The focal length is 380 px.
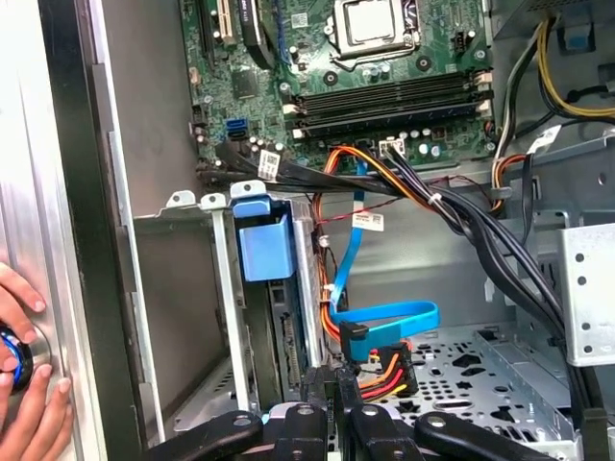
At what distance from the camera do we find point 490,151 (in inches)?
11.74

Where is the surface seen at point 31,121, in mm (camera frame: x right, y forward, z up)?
(-266, 365, 111)

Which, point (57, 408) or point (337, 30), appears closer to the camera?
point (337, 30)

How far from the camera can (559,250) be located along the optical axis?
0.164 metres

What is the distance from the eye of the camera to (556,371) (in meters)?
0.245

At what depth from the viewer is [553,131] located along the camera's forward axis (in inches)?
8.78

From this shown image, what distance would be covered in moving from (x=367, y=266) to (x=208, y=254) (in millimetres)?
140

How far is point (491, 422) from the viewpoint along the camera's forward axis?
19.9 centimetres

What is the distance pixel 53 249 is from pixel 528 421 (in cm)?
41.3

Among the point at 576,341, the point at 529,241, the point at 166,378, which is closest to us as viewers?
the point at 576,341

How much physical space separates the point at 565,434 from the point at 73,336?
40.3 centimetres

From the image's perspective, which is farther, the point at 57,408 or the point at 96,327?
the point at 57,408

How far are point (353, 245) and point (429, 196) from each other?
6.1cm

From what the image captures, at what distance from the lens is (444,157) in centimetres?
30.5

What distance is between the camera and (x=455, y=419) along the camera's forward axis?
0.345ft

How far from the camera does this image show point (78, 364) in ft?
1.230

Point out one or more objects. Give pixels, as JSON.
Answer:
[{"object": "cable plugs", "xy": [406, 373]}]

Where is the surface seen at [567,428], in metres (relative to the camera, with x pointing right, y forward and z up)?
(0.122, 0.176, -0.091)
